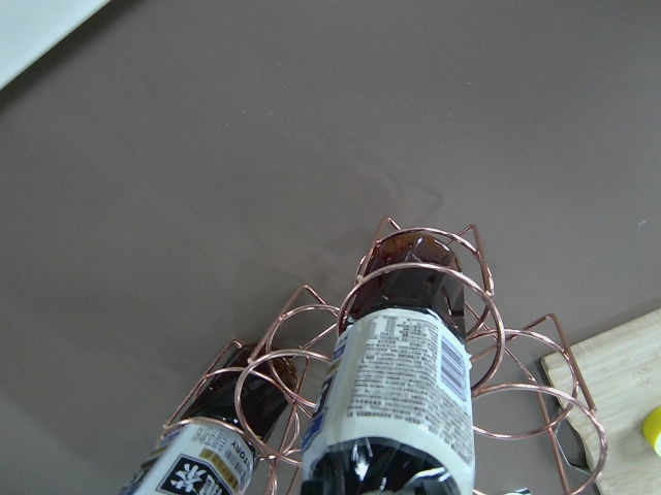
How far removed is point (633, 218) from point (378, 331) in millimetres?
268

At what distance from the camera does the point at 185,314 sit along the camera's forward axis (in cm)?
39.9

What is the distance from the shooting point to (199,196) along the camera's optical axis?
35.2 cm

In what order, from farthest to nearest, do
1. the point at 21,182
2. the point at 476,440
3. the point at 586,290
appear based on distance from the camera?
the point at 476,440
the point at 586,290
the point at 21,182

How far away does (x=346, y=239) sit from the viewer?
0.37 meters

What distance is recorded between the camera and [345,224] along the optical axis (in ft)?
1.20

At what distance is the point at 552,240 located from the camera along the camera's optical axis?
0.37m

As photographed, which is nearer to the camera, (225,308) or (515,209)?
(515,209)

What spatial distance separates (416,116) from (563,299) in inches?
8.01

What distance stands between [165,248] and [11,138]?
0.13 metres

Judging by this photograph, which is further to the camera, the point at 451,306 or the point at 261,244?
the point at 261,244

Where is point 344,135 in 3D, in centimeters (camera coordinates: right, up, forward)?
(0.9, 7.7, 33.3)

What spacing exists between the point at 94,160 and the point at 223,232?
103mm

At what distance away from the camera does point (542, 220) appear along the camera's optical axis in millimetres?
365

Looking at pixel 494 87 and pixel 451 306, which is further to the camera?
pixel 494 87

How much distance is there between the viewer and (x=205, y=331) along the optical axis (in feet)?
1.34

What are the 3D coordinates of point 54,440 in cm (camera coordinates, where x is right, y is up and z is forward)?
(-27.1, -19.0, 46.4)

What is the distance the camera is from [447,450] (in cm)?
16.2

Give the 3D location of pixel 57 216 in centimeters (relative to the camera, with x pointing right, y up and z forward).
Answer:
(-20.5, 2.2, 35.7)

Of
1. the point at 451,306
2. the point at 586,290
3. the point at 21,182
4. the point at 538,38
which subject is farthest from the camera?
the point at 586,290

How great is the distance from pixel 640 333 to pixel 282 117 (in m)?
0.34

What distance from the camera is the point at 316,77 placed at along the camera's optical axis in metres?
0.32

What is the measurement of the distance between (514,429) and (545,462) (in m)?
0.07
